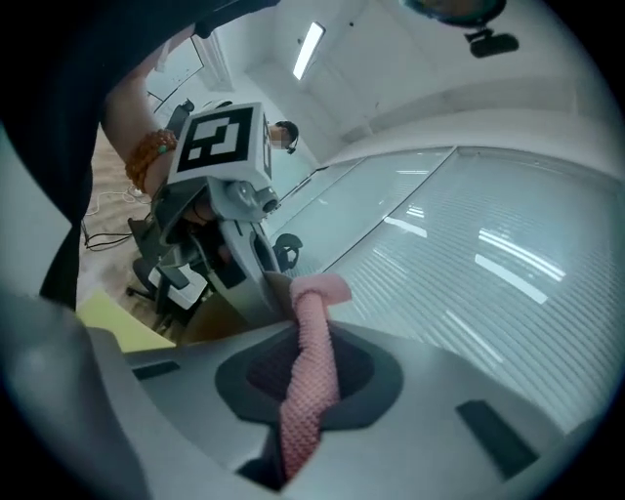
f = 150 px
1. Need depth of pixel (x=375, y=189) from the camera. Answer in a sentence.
The depth of pixel (x=375, y=189) is 91.6 cm.
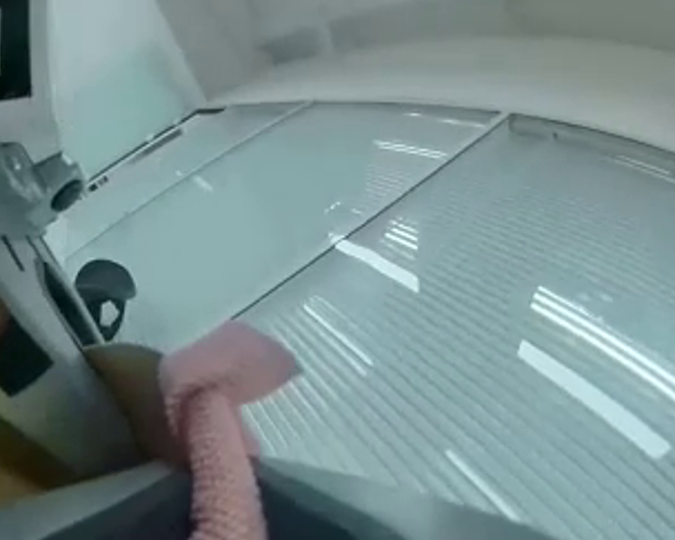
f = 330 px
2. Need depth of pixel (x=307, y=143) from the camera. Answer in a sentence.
The depth of pixel (x=307, y=143) is 130.9 cm.
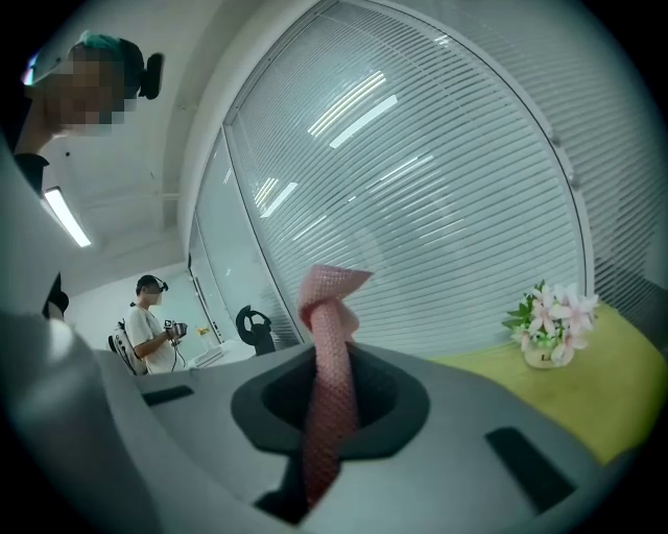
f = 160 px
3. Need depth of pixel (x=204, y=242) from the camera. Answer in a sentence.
The depth of pixel (x=204, y=242) is 132.6 cm.
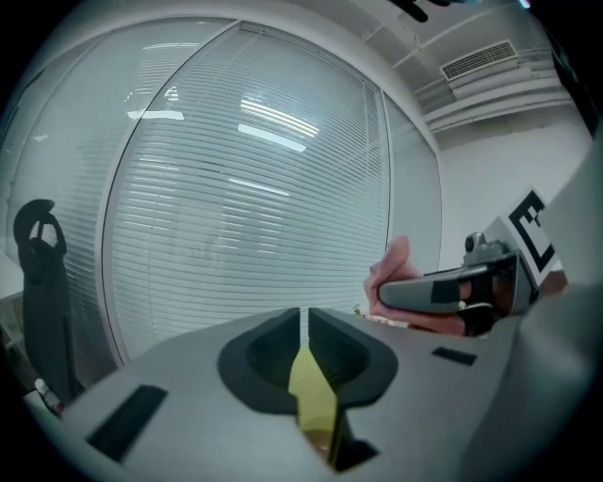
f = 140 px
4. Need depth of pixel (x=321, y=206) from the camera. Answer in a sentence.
The depth of pixel (x=321, y=206) is 49.0 cm.
